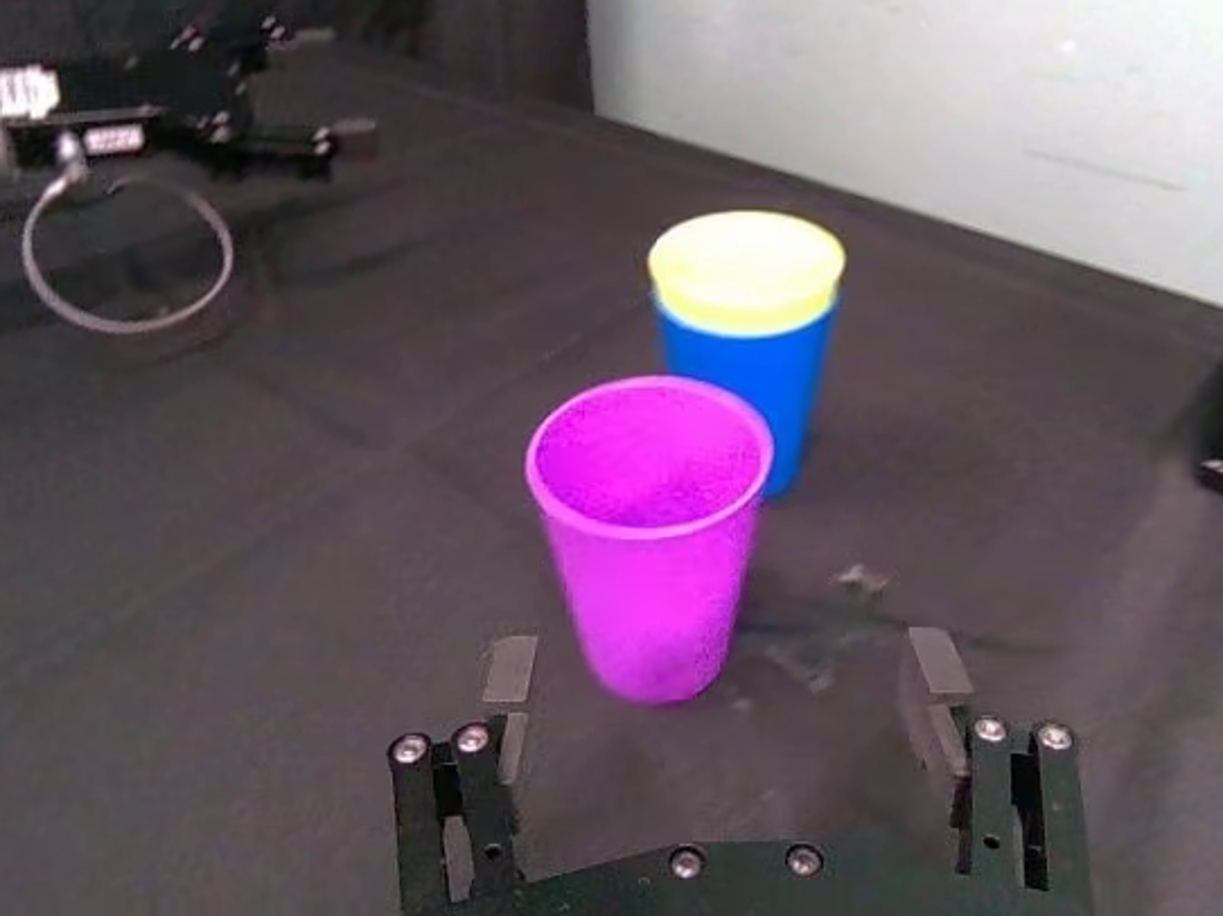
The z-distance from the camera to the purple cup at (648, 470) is 27 cm.
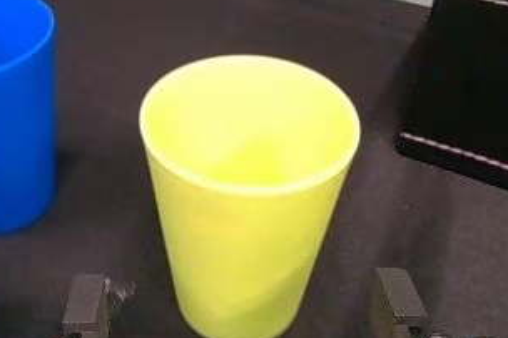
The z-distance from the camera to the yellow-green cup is 22 cm.
